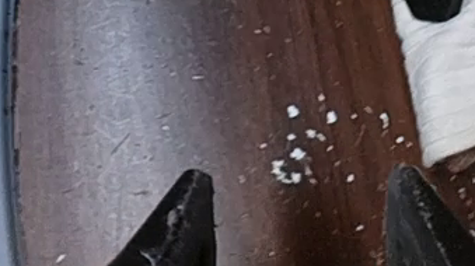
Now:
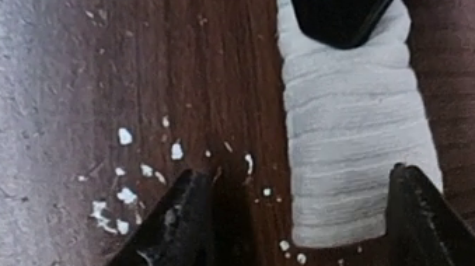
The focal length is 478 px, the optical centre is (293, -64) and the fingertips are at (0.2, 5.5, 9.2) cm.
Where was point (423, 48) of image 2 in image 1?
out of view
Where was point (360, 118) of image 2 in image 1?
[461, 63]
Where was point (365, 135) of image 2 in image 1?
[466, 76]
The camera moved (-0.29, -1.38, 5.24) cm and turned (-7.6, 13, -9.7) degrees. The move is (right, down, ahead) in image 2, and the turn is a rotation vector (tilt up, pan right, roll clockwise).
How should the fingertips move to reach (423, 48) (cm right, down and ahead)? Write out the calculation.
Match in image 1: out of view, so can't triangulate
Depth ≈ 12.7 cm
Right of the camera ≈ 3.6 cm
Down from the camera ≈ 3.1 cm
Offset = (right, down, depth) − fingertips = (3.6, 3.1, 12.7) − (0.2, 5.5, 9.2) = (3.4, -2.4, 3.5) cm
Would closing now pinch that exact spot? no
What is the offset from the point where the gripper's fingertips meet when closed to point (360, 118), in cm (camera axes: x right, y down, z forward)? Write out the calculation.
Match in image 1: (461, 63)
Lens distortion: large, but it has little effect on this depth
With the camera's turn undone = (461, 63) rotated by (7.6, -13, 9.7) degrees = (327, 8)
Shift in y = 8 − 118 = -110 px
Pixels from centre = 8 − (-64) = 72 px
Depth = (focal length × move down − pixels from centre × move ahead) / shift = (478 × (-1.38) − 72 × 5.24) / (-110) = (-659.64 − 377.28) / (-110) = -1036.92 / (-110) = 9.4 cm
Right of the camera ≈ 1.4 cm
Down from the camera ≈ 3.8 cm
Offset = (right, down, depth) − fingertips = (1.4, 3.8, 9.4) − (0.2, 5.5, 9.2) = (1.2, -1.7, 0.2) cm
Would closing now pinch that exact spot? maybe
